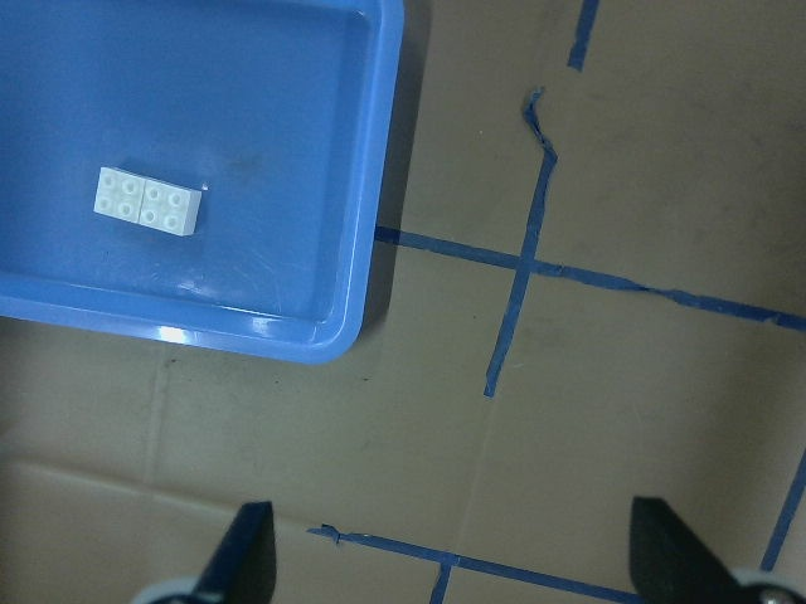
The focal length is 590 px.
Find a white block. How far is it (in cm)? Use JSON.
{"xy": [119, 195], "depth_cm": 40.6}
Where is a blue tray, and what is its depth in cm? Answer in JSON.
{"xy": [253, 101], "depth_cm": 40.7}
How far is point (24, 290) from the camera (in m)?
0.434
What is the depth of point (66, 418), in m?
0.460
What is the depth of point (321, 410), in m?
0.445
